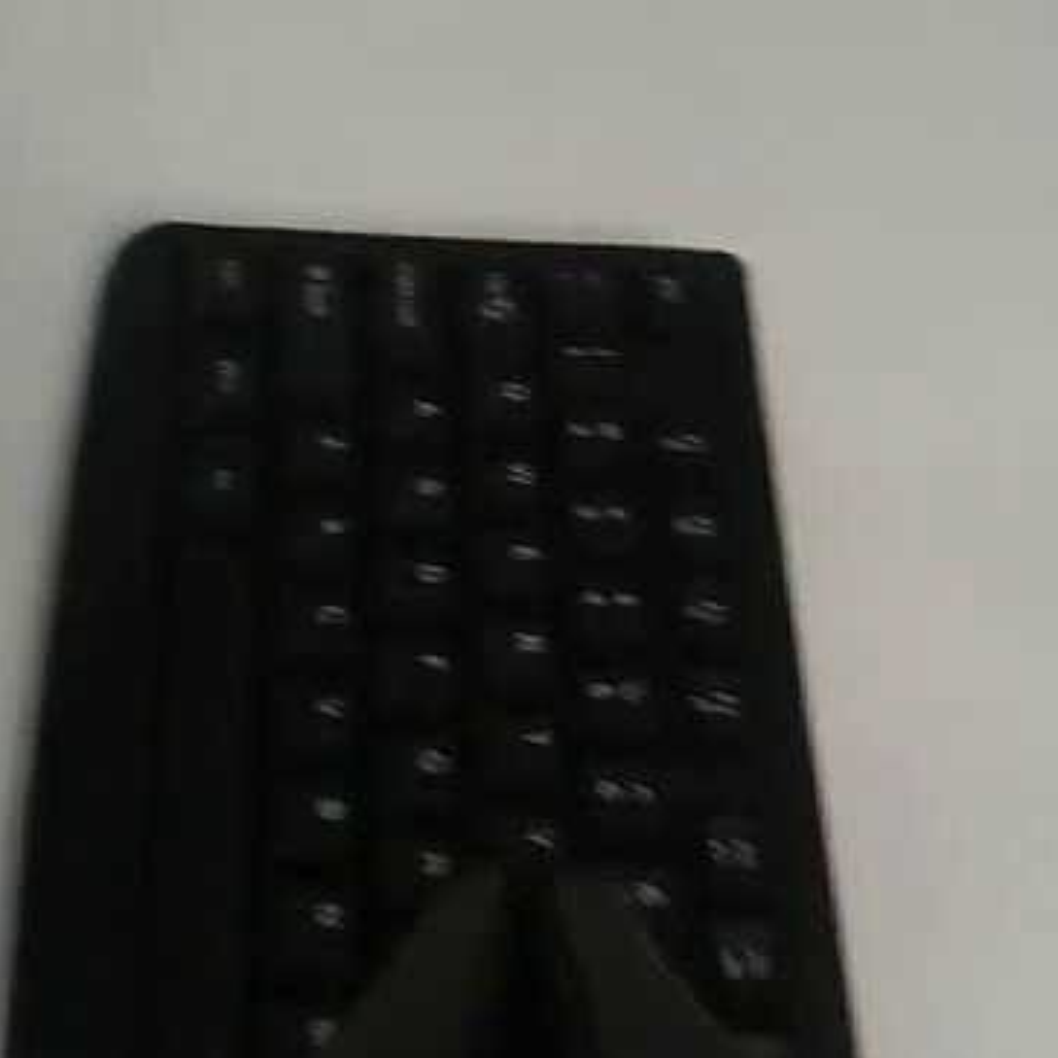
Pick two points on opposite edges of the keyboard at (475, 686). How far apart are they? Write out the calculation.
Physical size ≈ 14.5 cm
Endpoints: (35, 750), (794, 641)
Size in pixels = √((794 − 35)² + (750 − 641)²) = 767 px
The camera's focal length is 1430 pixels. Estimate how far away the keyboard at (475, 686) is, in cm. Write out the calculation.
Distance from the camera = focal length × physical size ÷ size in pixels = 1430 × 14.5 ÷ 767 = 27.0 cm
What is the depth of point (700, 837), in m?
0.262
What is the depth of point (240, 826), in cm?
25.3
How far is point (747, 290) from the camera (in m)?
0.319
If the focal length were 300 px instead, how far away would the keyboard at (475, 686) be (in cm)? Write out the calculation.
Distance from the camera = focal length × physical size ÷ size in pixels = 300 × 14.5 ÷ 767 = 5.7 cm
